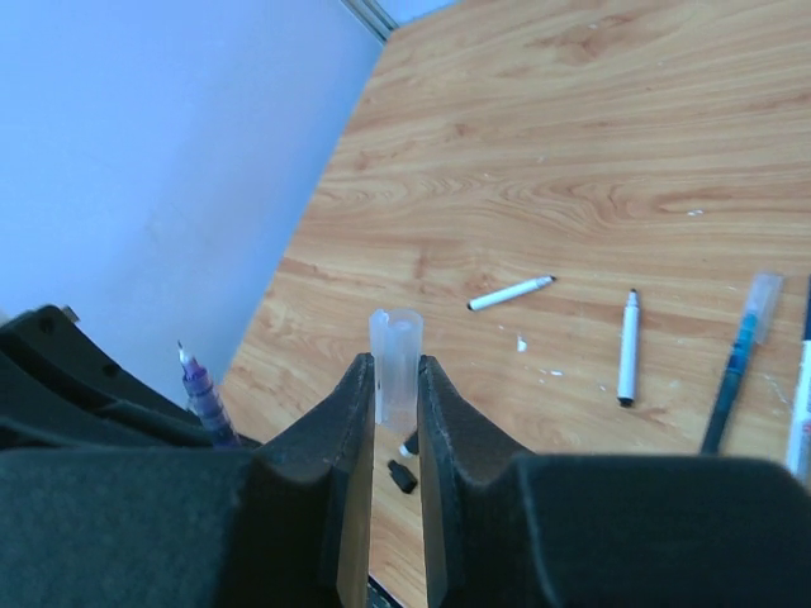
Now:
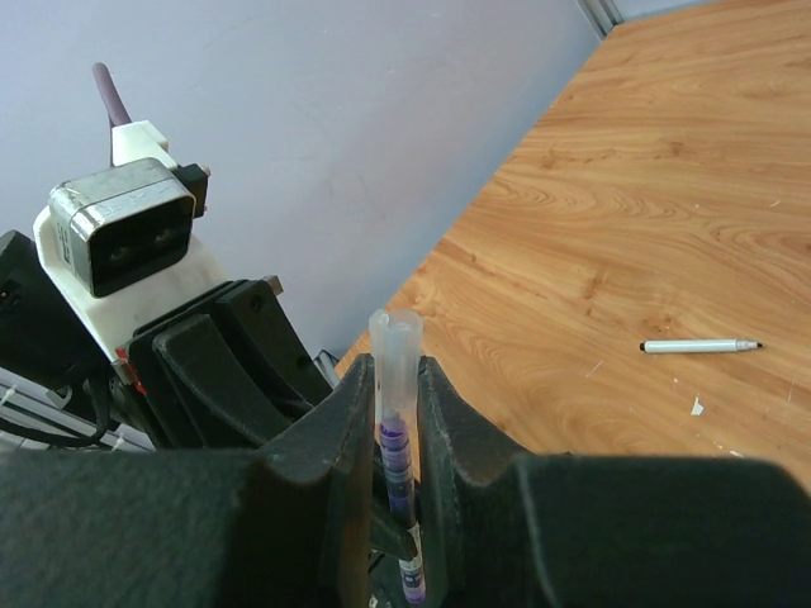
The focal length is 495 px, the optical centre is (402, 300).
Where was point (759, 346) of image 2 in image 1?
[553, 279]
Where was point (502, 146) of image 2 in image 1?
[319, 157]
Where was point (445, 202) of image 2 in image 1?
[277, 222]
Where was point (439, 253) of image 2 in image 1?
[282, 273]
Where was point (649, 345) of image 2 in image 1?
[474, 303]
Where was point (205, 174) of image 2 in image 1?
moved
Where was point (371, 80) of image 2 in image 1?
[167, 117]
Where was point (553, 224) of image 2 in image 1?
[376, 219]
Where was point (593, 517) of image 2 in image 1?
on the gripper
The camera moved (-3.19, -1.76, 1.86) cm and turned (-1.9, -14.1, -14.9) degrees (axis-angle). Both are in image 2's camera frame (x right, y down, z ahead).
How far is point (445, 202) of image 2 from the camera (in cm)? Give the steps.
Same point in image 1: (277, 222)
Lens distortion: small
With the camera's turn undone = (277, 222) rotated by (1.9, 14.1, 14.9) degrees = (425, 194)
Shift in x = 425 - 445 = -20 px
Pixels from centre = 425 - 402 = 23 px
Depth = (focal length * move right - pixels from centre * move ahead) / shift = (495 * (-3.19) - 23 * 1.86) / (-20) = (-1579.05 - 42.78) / (-20) = -1621.83 / (-20) = 81.1 cm
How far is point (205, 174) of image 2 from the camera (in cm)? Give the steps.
Same point in image 1: it moved, so can't triangulate
Depth ~ 19.6 cm
